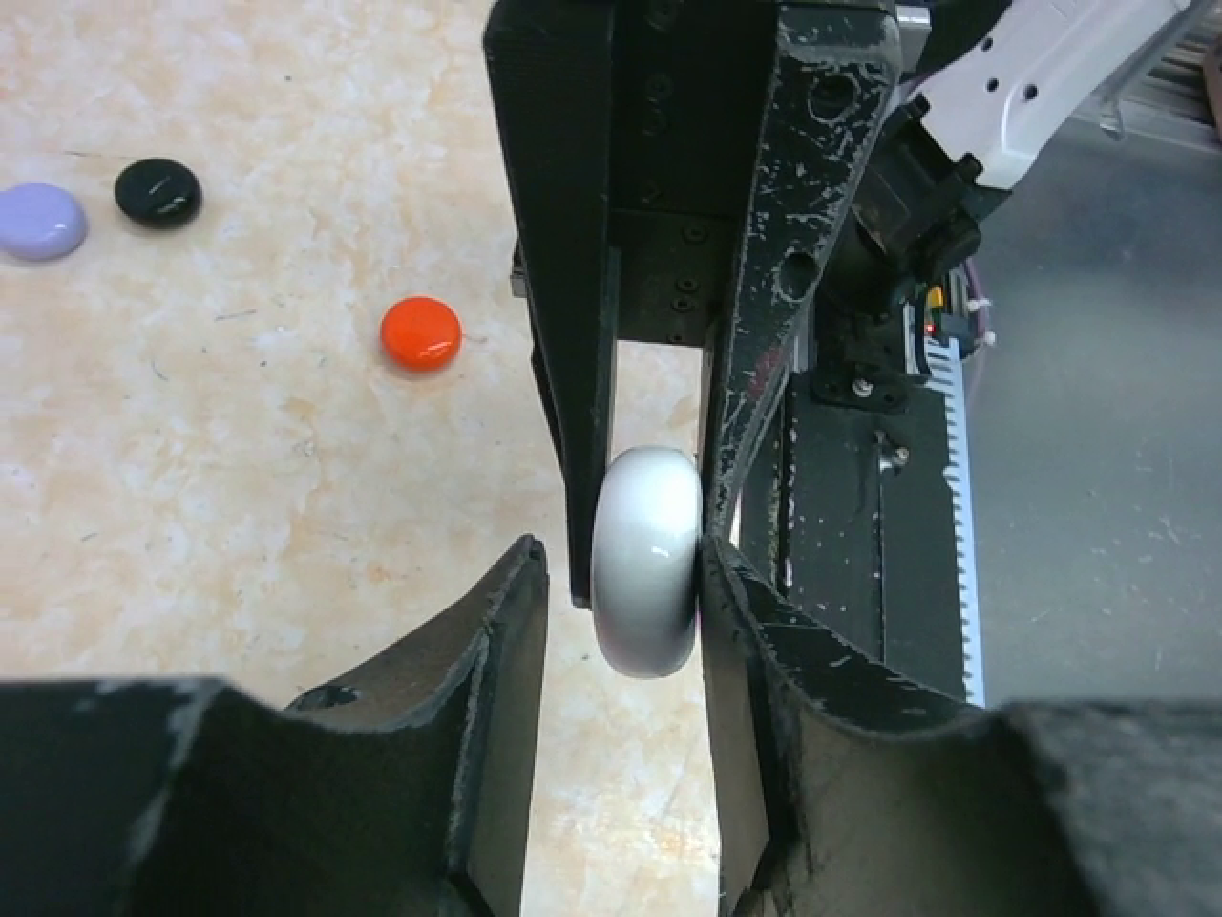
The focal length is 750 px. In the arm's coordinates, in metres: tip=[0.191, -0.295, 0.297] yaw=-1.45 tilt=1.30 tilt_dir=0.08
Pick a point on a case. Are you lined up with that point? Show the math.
Case: pixel (646, 564)
Where the gripper would land if lowered vertically: (625, 555)
Offset right in the image ~ 0.004 m
Offset up in the image ~ -0.002 m
Image right, in the arm's axes = (cos(yaw), sin(yaw)) = (cos(-1.45), sin(-1.45)) = (0.121, -0.993)
Image up, in the arm's axes = (-sin(yaw), cos(yaw)) = (0.993, 0.121)
Move = offset right * image right + offset up * image up = 0.004 * (0.121, -0.993) + (-0.002) * (0.993, 0.121) = (-0.002, -0.004) m
New position = tip + move = (0.191, -0.295) + (-0.002, -0.004) = (0.189, -0.299) m
Distance to move = sqrt((-0.002)**2 + (-0.004)**2) = 0.004 m
Lined up (within 0.02 m)? 0.004 < 0.02, so yes
